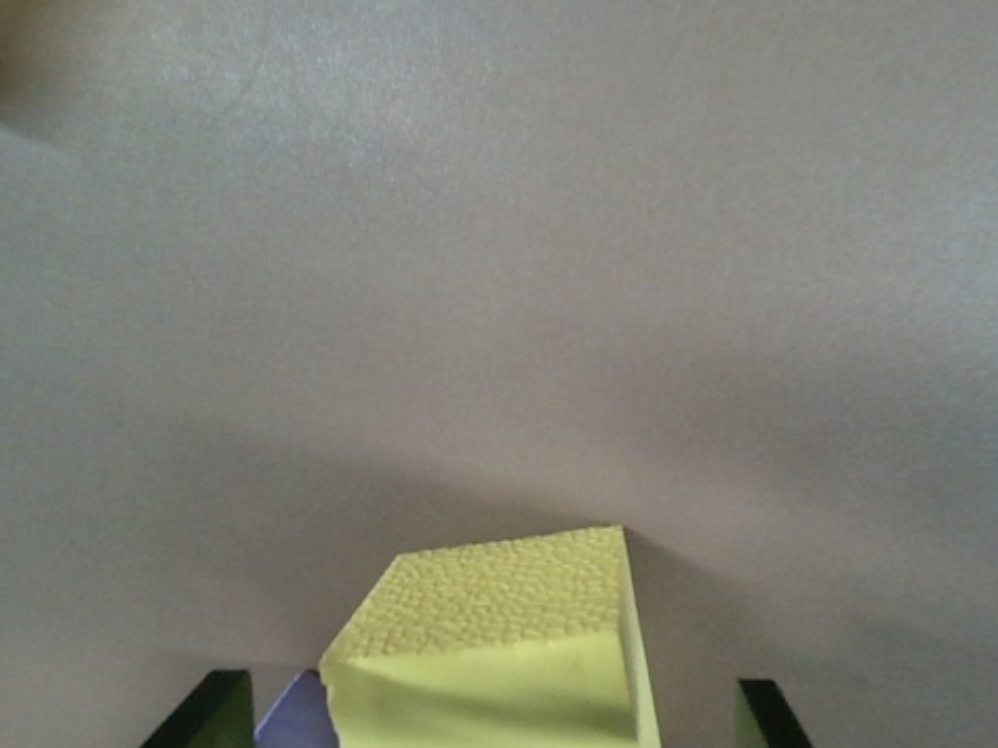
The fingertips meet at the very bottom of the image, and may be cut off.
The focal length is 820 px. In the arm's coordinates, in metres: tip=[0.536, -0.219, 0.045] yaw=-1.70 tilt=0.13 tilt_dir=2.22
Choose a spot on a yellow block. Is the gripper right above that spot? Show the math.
Yellow block: at (495, 742)
Where the gripper would land: (494, 720)
Gap right in the picture: about 0.002 m
Gap up in the picture: about 0.002 m
Picture right, in the arm's axes = (cos(yaw), sin(yaw)) = (cos(-1.70), sin(-1.70)) = (-0.129, -0.992)
Picture up, in the arm's axes = (-sin(yaw), cos(yaw)) = (0.992, -0.129)
Move = gap right * picture right + gap up * picture up = 0.002 * (-0.129, -0.992) + 0.002 * (0.992, -0.129) = (0.002, -0.002) m
New position = tip + move = (0.536, -0.219) + (0.002, -0.002) = (0.538, -0.221) m
Length of the move = sqrt(0.002^2 + (-0.002)^2) = 0.003 m
Lined up (within 0.02 m)? 0.003 < 0.02, so yes
